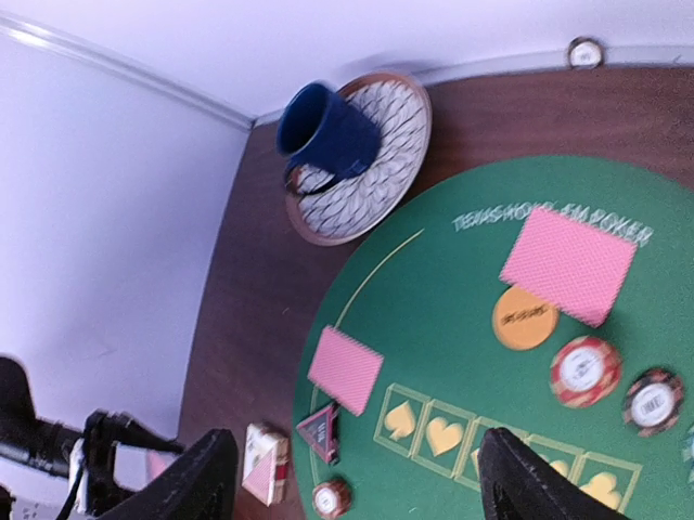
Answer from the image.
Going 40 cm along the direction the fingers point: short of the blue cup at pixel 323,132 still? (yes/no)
No.
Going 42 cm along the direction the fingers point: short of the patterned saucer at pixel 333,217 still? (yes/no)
No.
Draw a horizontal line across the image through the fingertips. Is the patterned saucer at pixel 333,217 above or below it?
Above.
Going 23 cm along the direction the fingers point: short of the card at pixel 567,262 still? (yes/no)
No.
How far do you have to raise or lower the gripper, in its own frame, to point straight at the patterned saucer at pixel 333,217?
Down 3.7 cm.
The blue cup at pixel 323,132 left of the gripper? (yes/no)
Yes.
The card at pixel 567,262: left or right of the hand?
Right.
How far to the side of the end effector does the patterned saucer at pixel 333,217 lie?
Left 2.4 cm.
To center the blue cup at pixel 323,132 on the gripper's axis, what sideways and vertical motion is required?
Left 3.0 cm, up 6.1 cm.
